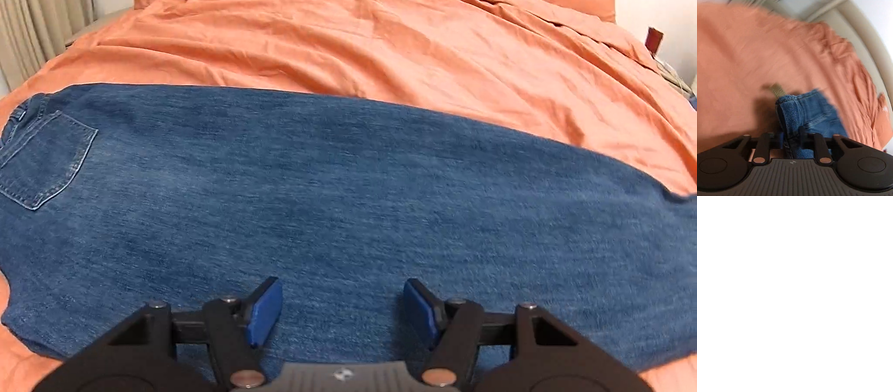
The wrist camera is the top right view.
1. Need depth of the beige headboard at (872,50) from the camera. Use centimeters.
91.4 centimeters
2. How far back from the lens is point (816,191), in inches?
1.5 inches
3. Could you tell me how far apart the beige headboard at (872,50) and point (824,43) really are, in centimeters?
66.9 centimeters
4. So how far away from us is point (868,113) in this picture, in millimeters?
836 millimeters
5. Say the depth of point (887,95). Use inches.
41.4 inches
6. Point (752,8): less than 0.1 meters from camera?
No
